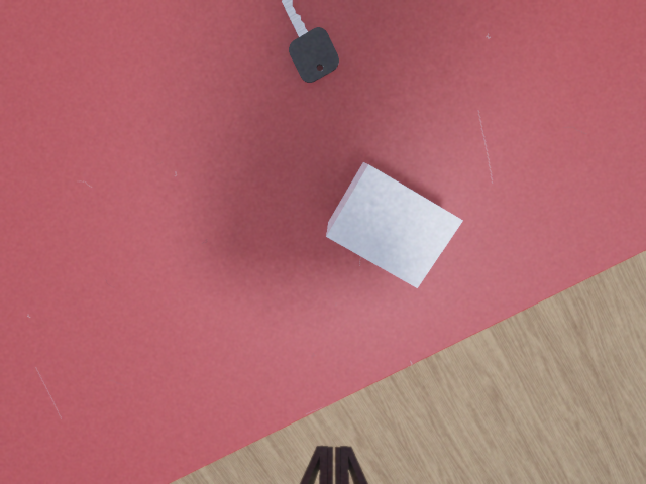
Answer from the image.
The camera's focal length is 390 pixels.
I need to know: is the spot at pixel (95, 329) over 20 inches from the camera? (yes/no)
No.
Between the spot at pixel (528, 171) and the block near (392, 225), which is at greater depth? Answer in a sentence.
The spot at pixel (528, 171) is the more distant one.
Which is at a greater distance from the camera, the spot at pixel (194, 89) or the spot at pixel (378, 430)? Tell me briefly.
Looks like the spot at pixel (378, 430).
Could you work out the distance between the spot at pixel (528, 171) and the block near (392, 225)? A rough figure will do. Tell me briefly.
~4 inches
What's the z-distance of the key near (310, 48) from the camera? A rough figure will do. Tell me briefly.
Approximately 10 inches.
